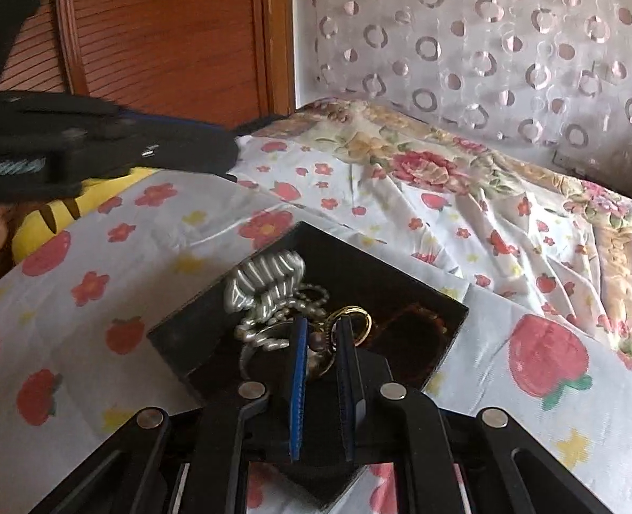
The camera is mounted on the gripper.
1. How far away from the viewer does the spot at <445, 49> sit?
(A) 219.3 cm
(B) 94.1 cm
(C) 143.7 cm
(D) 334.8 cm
C
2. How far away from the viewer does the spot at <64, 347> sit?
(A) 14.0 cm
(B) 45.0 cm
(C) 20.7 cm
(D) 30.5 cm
C
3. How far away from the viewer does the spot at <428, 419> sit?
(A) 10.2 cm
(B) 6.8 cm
B
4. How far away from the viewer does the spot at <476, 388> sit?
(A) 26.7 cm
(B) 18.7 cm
B
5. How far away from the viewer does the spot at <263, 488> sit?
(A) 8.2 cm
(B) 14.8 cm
B
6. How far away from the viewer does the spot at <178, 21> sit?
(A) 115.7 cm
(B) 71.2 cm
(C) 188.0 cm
B
